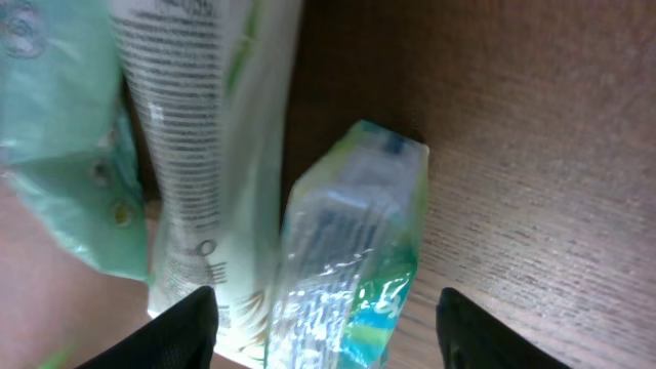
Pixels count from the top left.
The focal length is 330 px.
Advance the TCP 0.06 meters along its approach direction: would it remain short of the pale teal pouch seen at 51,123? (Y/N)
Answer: N
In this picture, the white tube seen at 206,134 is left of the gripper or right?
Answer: left
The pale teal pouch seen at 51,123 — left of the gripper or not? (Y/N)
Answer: Y
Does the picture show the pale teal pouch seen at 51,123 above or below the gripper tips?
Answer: above
